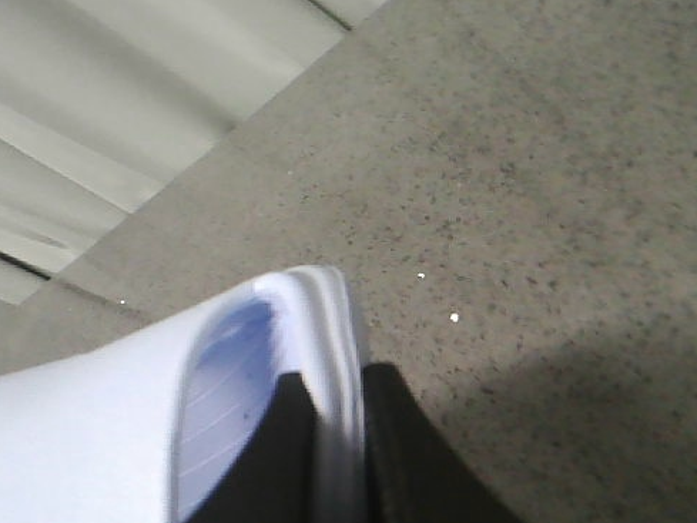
Prompt: Estimate the distance that separates pixel (332, 73) and pixel (257, 285). [cm]
Response: 44.7 cm

Prompt: Estimate the distance that separates pixel (395, 158) and pixel (69, 519). [cm]
Response: 31.6 cm

Prompt: Estimate the distance that separates pixel (605, 257) and pixel (49, 9). [cm]
Response: 54.0 cm

Prompt: Work out how far pixel (605, 257) is from the camera's viewpoint. [cm]
Response: 27.5 cm

Prompt: what is distance of pixel (49, 9) to the camera
[cm]
Response: 60.7 cm

Prompt: From where the camera sits, does pixel (257, 285) lie nearer than pixel (126, 230)?
Response: Yes

